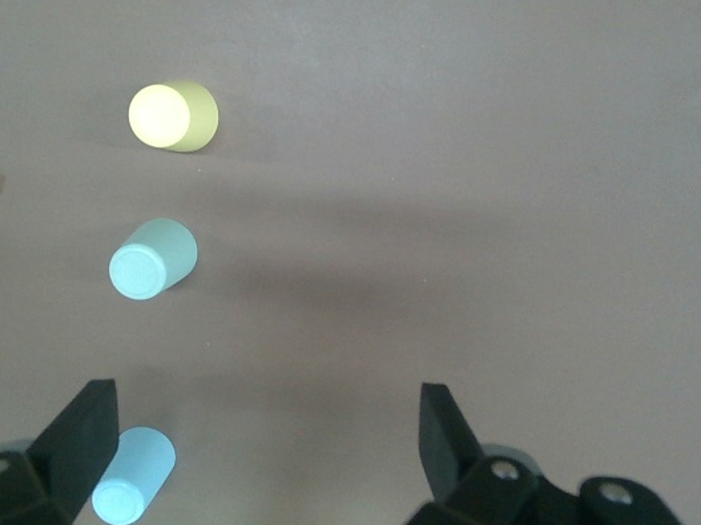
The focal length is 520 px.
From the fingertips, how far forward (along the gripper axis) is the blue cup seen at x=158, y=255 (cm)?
33cm more.
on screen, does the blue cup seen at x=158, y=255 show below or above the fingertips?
The blue cup seen at x=158, y=255 appears above the fingertips in the photo.
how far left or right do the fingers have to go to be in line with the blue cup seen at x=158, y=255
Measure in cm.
Maybe 13cm to the left.
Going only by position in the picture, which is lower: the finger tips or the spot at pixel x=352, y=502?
The spot at pixel x=352, y=502 is lower in the picture.
